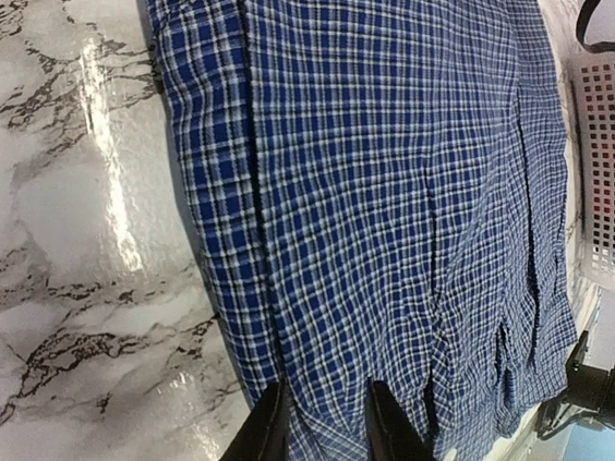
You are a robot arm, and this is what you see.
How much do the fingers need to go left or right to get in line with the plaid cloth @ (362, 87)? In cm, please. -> right by 1.3 cm
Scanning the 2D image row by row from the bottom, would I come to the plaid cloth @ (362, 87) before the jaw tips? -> no
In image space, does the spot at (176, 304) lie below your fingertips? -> no
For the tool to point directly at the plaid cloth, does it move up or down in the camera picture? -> up
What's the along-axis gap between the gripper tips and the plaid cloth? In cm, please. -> approximately 7.2 cm
